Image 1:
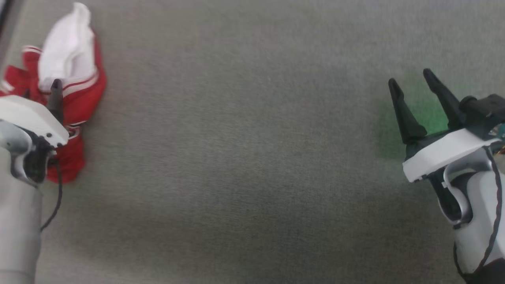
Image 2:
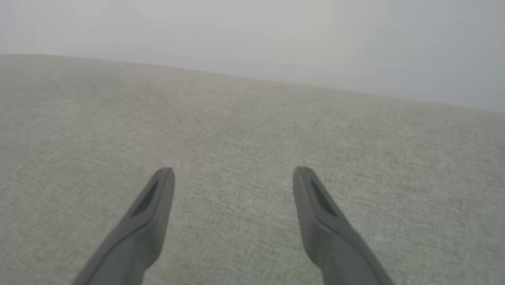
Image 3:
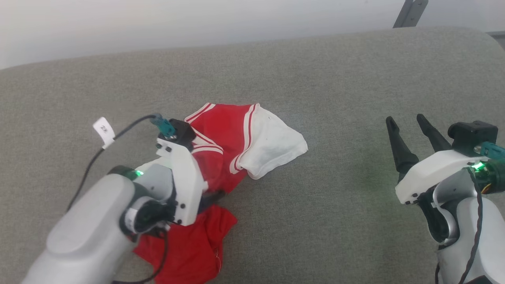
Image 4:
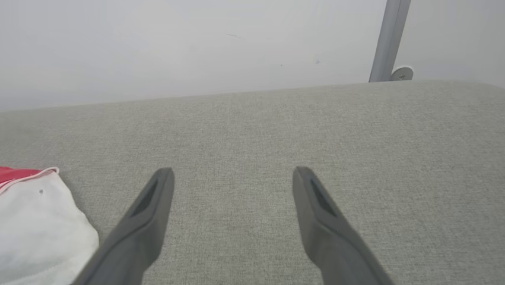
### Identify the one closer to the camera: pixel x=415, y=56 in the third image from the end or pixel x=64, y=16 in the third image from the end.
pixel x=415, y=56 in the third image from the end

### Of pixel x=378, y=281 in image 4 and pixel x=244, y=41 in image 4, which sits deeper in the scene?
pixel x=244, y=41 in image 4

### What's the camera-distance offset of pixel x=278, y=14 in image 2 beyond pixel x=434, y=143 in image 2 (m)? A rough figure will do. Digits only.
0.16

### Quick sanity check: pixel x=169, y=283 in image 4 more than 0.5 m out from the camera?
No.

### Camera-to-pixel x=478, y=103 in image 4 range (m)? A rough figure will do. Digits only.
0.37

